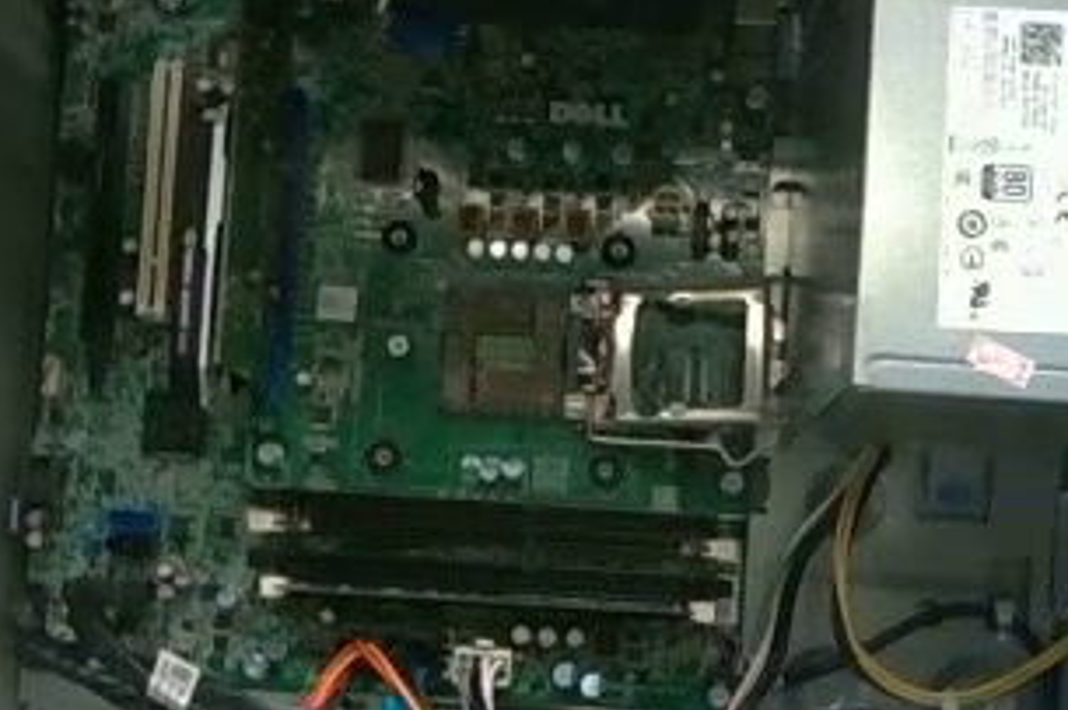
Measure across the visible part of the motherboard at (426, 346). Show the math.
True size ~ 24.5 cm
Endpoints: (49, 308), (774, 382)
Apparent size = sqrt((774 - 49)**2 + (382 - 308)**2) = 729 px
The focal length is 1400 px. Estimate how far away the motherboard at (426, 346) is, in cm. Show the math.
Distance from the camera = focal length * true size / apparent size = 1400 * 24.5 / 729 = 47.1 cm
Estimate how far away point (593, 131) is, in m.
0.470
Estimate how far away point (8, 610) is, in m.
0.457
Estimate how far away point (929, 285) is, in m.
0.329
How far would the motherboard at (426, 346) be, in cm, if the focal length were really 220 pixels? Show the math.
Distance from the camera = focal length * true size / apparent size = 220 * 24.5 / 729 = 7.4 cm
